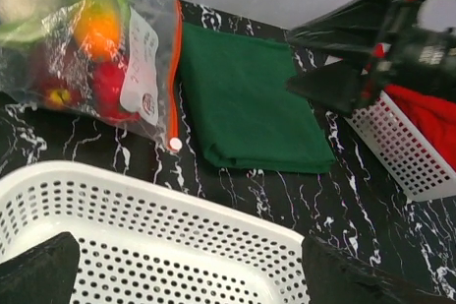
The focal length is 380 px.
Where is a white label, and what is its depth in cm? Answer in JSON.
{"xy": [140, 91], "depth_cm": 43.3}
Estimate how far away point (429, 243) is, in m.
0.628
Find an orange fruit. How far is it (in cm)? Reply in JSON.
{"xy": [95, 30], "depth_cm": 41.9}
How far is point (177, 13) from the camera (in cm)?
54.8
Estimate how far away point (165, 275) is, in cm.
42.3
